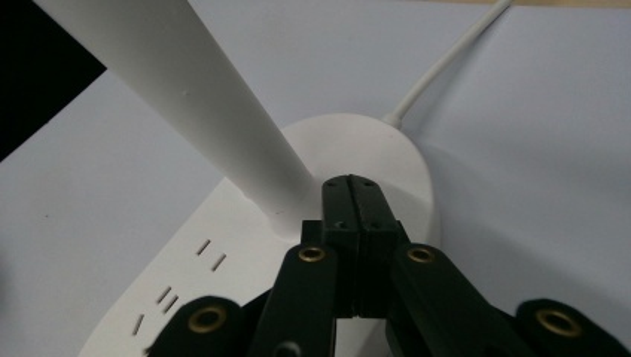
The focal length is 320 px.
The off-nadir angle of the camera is 41°.
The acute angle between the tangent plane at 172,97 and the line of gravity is 2°.
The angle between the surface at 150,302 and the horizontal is 1°.
